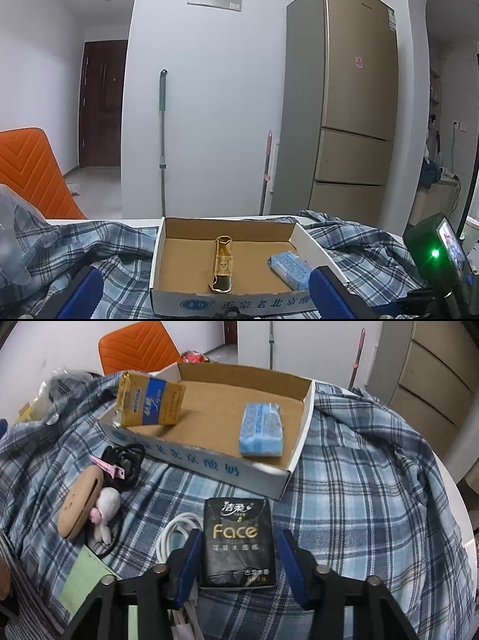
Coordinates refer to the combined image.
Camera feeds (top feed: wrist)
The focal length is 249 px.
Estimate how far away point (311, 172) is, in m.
1.104
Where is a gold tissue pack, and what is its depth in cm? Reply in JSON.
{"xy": [223, 265], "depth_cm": 24.1}
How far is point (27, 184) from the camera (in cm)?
70.3
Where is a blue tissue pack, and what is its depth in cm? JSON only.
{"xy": [289, 265], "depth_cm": 32.8}
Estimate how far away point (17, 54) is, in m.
1.556
